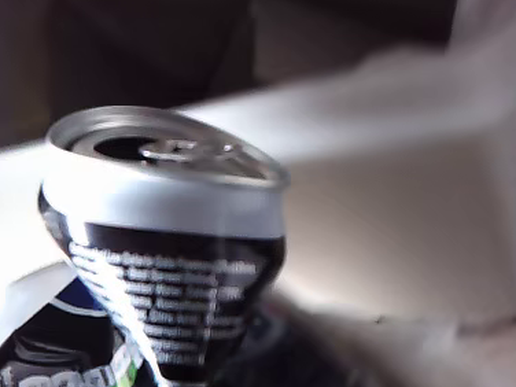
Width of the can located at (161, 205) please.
1.8 in, roughly.
